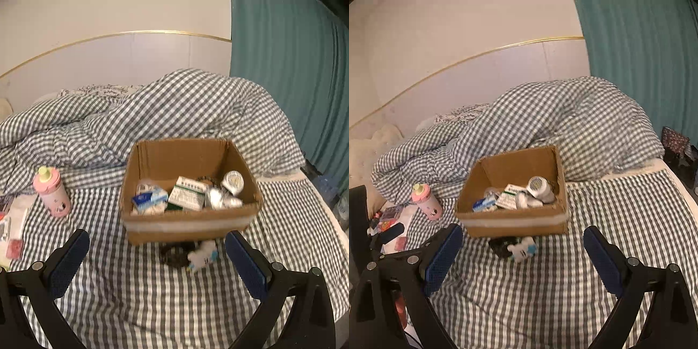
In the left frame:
Q: Checking: how far is the box at pixel (190, 224) from the toy at pixel (202, 255)?
A: Around 0.081 m.
Q: how far apart point (20, 209) and the bottle at pixel (51, 192)
A: That's roughly 0.223 m.
Q: Where along the depth axis is the toy at pixel (202, 255), counting from the camera?
A: I'd say 0.311 m.
Q: Need depth of the box at pixel (190, 224) from the camera.
A: Maybe 0.295 m.
Q: If you measured straight from point (83, 284) to point (158, 170) with a ruler, what would you get?
A: Roughly 0.363 m.
Q: which is deeper point (199, 85) or the bottle at pixel (51, 192)
A: Point (199, 85), by depth.
